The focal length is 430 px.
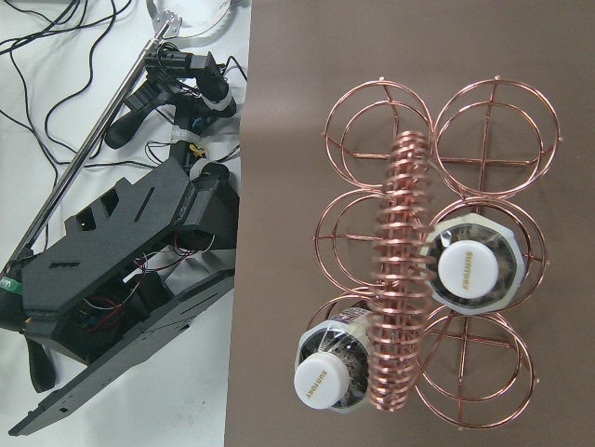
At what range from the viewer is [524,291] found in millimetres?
415

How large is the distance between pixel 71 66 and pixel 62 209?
238 mm

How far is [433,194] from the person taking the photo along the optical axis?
442 mm

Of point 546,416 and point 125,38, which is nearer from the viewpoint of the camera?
point 546,416

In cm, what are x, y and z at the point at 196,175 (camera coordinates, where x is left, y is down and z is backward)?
(13.8, -6.9, -59.1)

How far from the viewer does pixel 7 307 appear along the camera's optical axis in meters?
0.616

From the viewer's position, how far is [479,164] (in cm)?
42.9

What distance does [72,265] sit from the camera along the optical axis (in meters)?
0.511

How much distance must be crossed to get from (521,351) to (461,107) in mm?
245

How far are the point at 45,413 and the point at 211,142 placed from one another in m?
0.425

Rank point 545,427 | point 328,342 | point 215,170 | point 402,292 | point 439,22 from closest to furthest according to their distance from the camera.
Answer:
point 402,292 < point 328,342 < point 545,427 < point 439,22 < point 215,170

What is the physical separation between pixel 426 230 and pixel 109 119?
55.9 cm

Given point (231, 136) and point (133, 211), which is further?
point (231, 136)

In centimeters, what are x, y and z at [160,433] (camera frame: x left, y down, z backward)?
(20.8, 31.3, -65.2)

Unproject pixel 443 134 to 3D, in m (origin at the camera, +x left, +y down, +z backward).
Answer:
(-0.148, -0.093, -0.440)

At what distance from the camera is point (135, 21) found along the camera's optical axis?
2.236ft

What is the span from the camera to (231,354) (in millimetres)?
506

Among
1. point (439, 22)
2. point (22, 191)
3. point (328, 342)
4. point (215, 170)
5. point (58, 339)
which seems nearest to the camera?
point (328, 342)

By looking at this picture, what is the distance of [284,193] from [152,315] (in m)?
0.202

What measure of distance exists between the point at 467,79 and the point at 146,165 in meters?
0.468

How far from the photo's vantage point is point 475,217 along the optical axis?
0.891ft

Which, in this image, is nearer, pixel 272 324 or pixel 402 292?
pixel 402 292

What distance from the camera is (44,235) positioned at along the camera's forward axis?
709mm
